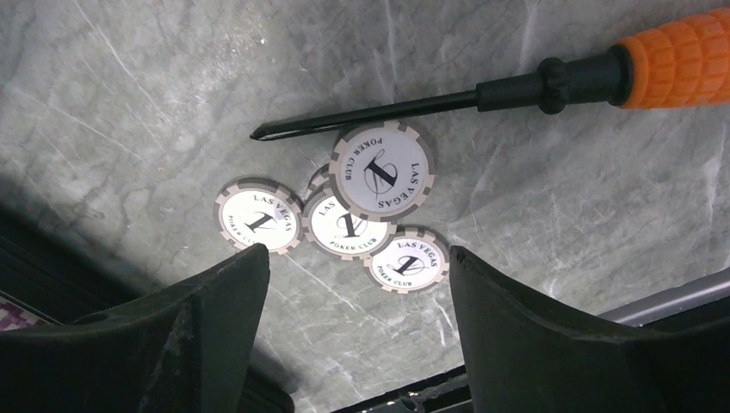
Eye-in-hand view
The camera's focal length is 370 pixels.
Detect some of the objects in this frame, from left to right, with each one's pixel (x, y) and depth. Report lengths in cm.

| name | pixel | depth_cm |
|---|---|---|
| white poker chip | [248, 212] | 15.9 |
| white poker chip | [321, 176] | 14.9 |
| white poker chip | [326, 224] | 15.6 |
| white poker chip | [385, 171] | 14.4 |
| white poker chip | [415, 260] | 17.4 |
| orange and black screwdriver | [683, 62] | 10.0 |

